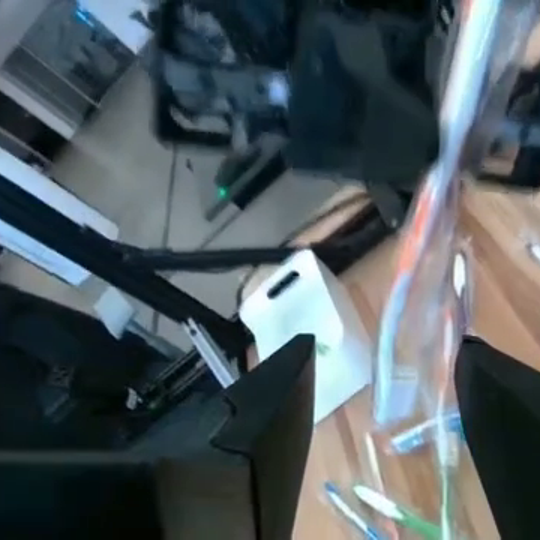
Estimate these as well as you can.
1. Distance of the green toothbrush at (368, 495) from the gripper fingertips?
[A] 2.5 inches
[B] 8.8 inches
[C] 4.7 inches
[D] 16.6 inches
[D]
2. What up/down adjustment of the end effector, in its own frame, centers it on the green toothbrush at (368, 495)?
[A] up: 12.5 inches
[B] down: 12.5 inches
[B]
